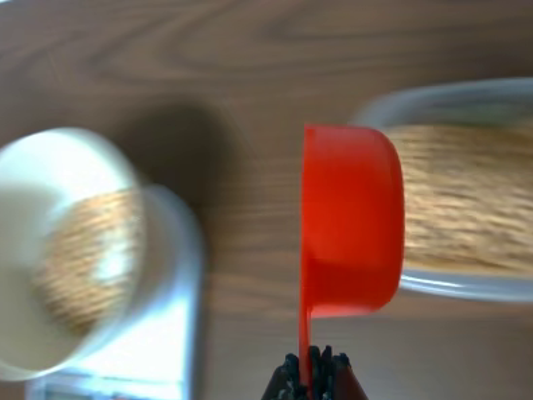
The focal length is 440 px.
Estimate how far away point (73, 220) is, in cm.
36.3
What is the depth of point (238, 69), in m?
0.39
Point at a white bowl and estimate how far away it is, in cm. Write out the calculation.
Location: (59, 167)
Edges: (39, 134), (39, 375)
Span in the image = 375 − 134 = 241 px
Real span ≈ 16.5 cm
Distance from the camera = focal length × real span ÷ span in the image = 440 × 16.5 ÷ 241 = 30.1 cm
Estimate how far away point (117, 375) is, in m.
0.35
